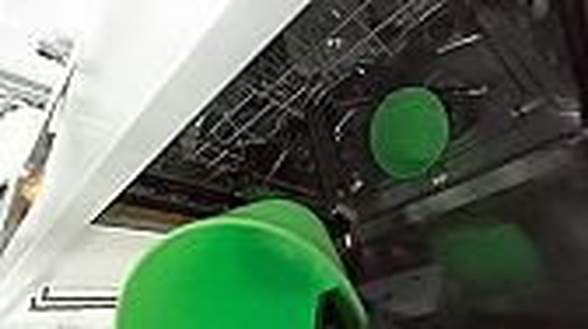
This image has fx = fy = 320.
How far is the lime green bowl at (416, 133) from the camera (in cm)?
70.1
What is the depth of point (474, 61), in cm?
68.8
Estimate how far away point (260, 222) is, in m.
0.105
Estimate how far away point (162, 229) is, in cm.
55.4
